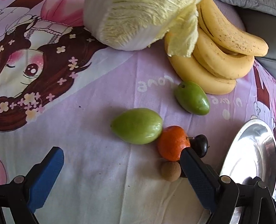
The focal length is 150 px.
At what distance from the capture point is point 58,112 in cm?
15.5

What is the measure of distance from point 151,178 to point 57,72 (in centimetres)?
17.8

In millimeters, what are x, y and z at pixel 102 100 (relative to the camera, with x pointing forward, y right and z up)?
(173, -42, 14)

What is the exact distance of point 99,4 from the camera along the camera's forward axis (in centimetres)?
11.6

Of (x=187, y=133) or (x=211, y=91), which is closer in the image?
(x=187, y=133)

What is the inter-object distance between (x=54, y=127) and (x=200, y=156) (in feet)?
0.590

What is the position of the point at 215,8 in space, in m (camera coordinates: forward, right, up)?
(0.129, 0.098, 0.121)

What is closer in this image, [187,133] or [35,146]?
[35,146]

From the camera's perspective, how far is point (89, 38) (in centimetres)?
19.1

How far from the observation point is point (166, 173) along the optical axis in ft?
0.523

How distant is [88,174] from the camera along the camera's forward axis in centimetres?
14.7

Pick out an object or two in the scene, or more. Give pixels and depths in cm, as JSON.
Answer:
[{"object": "dark plum", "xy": [199, 145], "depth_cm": 17.0}, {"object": "brown fruit", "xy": [171, 171], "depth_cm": 15.9}, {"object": "green fruit", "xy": [137, 126], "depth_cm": 14.8}]

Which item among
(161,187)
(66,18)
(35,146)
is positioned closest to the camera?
(35,146)

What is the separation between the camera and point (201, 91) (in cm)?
18.5

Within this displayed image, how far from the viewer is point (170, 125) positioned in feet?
0.625

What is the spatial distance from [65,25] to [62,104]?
0.134 m

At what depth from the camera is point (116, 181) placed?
0.505ft

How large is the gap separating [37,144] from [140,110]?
0.406 ft
